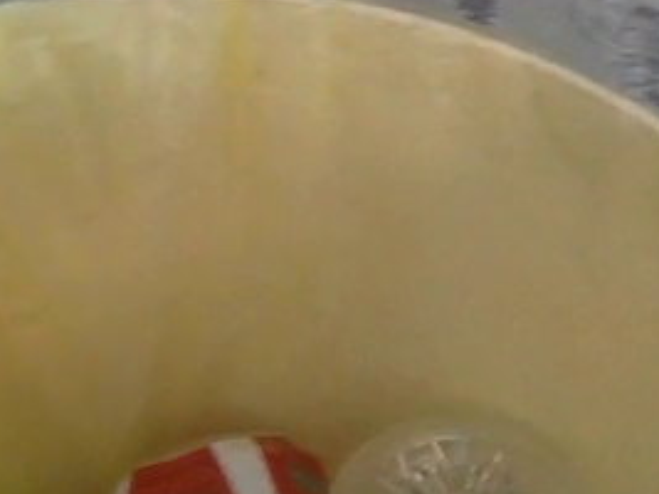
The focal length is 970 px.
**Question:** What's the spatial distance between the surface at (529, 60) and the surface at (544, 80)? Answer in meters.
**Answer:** My estimate is 0.005 meters.

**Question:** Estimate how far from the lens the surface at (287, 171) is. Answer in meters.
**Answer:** It's 0.233 meters away.

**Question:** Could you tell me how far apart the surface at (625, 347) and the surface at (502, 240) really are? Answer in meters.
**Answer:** ~0.037 meters

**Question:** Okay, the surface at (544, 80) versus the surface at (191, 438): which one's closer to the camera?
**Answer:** The nearer one is the surface at (544, 80).

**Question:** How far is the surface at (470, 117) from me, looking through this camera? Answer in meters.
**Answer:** It's 0.206 meters away.

